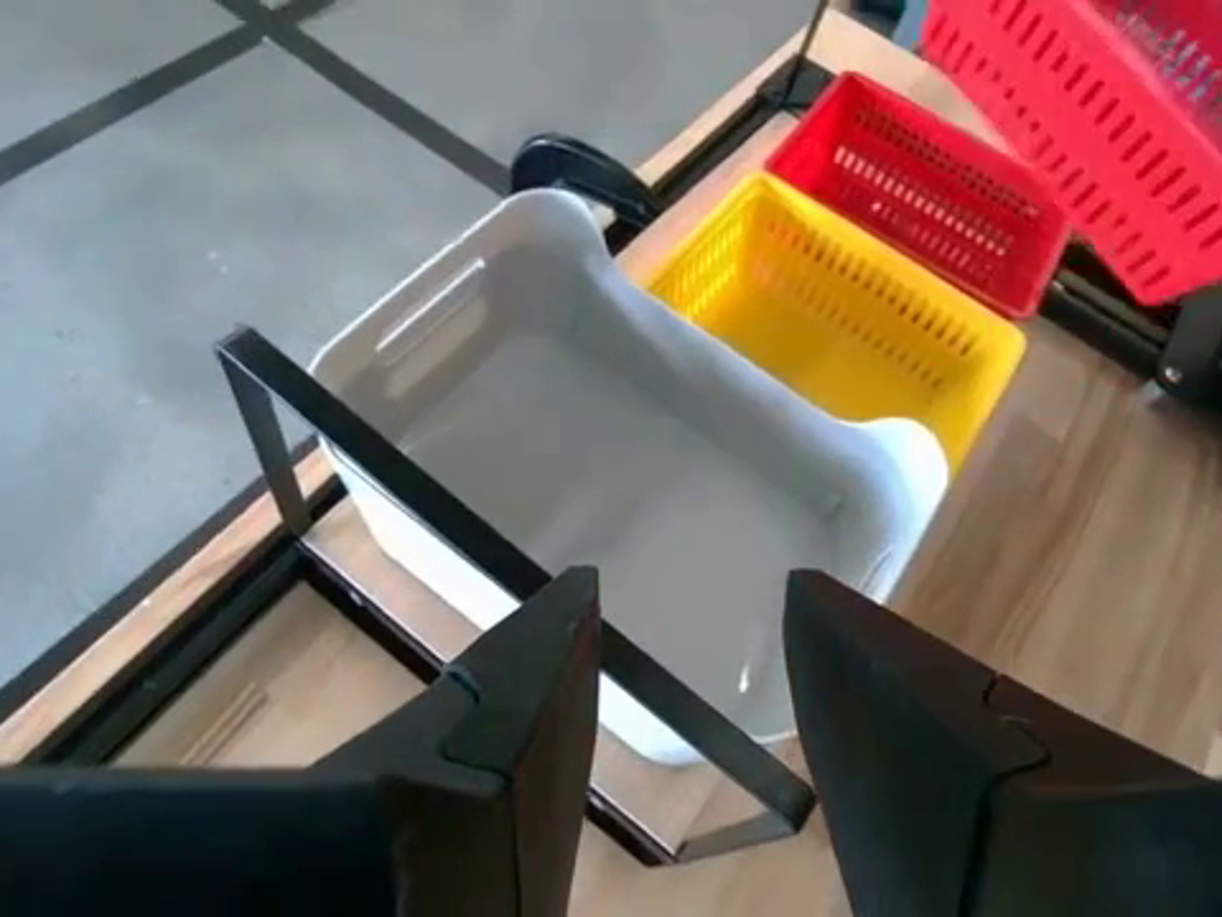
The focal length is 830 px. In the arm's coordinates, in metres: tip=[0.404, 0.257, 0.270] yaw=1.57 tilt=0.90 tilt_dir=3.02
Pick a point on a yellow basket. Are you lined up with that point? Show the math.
Yellow basket: pixel (861, 329)
Spot straight below the gripper: (560, 853)
Offset right in the image ≈ 0.146 m
Offset up in the image ≈ 0.250 m
Image right, in the arm's axes = (cos(yaw), sin(yaw)) = (cos(1.57), sin(1.57)) = (0.001, 1.000)
Image up, in the arm's axes = (-sin(yaw), cos(yaw)) = (-1.000, 0.001)
Move = offset right × image right + offset up × image up = 0.146 × (0.001, 1.000) + 0.250 × (-1.000, 0.001) = (-0.250, 0.146) m
Goal = tip + move = (0.404, 0.257) + (-0.250, 0.146) = (0.154, 0.403) m
Distance to move = √((-0.250)² + 0.146²) = 0.290 m
Lined up (within 0.02 m)? 0.290 ≥ 0.02, so no
